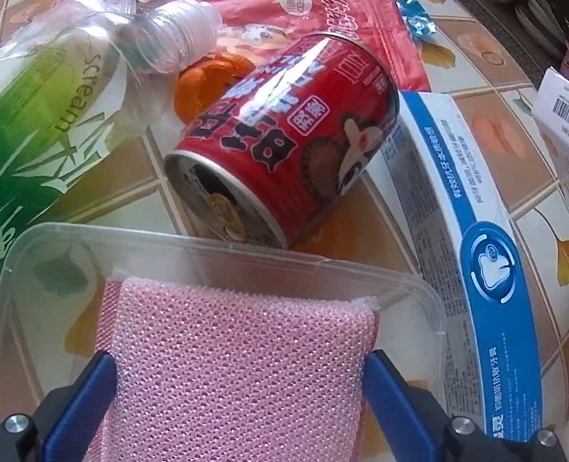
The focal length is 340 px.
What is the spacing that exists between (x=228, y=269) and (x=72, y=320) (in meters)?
0.074

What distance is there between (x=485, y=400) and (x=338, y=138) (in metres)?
0.128

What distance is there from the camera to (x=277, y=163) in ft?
0.351

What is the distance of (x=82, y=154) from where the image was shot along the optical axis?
0.119 metres

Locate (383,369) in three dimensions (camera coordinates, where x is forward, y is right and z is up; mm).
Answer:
(97, 33, -43)

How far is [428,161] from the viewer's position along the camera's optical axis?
0.153 meters

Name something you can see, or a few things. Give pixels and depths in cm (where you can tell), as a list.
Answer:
- clear plastic tray [17,294]
- red can [285,136]: 10.9 cm
- pink mesh sponge [241,387]

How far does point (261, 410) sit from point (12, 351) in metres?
0.116

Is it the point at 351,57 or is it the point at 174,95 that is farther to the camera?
the point at 174,95

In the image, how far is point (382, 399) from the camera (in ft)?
0.299

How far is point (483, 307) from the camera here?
13.1 cm

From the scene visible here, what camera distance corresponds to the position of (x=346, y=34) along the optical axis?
0.217 meters

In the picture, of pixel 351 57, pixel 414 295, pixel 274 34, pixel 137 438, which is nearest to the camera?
pixel 137 438

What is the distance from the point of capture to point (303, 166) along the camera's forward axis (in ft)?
0.365

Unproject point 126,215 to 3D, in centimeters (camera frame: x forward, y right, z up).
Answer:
(14.2, -7.2, 0.8)

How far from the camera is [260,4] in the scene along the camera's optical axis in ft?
0.715

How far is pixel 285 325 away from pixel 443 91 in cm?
21.3

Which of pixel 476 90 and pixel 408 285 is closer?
pixel 408 285
